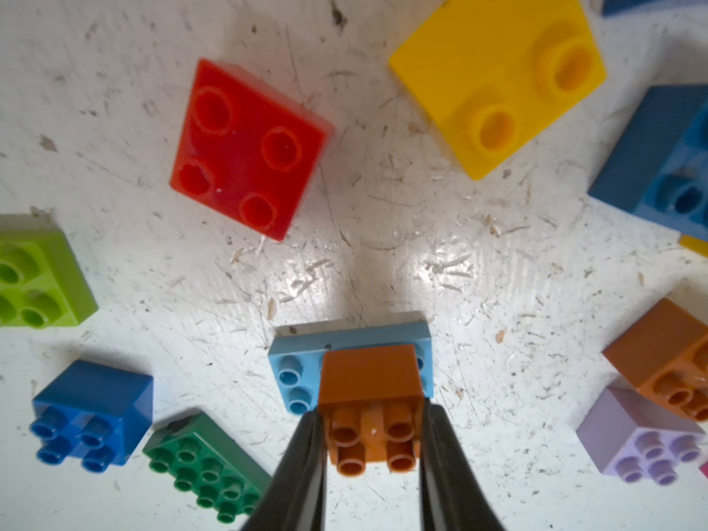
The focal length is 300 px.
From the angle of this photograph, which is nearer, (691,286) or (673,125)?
(673,125)

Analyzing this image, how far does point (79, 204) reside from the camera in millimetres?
106

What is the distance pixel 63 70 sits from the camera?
0.292 ft

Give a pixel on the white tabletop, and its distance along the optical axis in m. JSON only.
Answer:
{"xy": [396, 257], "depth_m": 0.112}

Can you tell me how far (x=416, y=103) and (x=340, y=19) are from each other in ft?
0.099

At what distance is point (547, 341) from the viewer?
0.127 meters

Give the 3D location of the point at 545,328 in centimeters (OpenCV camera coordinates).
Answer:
(8.2, 2.5, 12.4)

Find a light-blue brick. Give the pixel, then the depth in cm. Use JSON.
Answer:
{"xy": [292, 367], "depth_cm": 11.4}

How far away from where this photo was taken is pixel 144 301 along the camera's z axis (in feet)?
0.397

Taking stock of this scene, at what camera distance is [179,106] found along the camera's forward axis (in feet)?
0.303

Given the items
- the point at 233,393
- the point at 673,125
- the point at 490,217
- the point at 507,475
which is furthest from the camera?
the point at 507,475

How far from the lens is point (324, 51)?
0.279 feet

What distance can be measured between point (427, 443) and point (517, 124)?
70 millimetres

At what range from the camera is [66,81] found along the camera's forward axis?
9.0 centimetres

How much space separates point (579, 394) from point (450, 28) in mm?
157

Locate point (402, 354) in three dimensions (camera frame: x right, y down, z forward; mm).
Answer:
(17, 28, 101)

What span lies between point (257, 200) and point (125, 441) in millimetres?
118

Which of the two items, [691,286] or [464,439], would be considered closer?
[691,286]

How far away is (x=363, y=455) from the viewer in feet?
0.285

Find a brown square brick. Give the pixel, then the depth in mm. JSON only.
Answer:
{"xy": [368, 374], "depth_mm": 95}
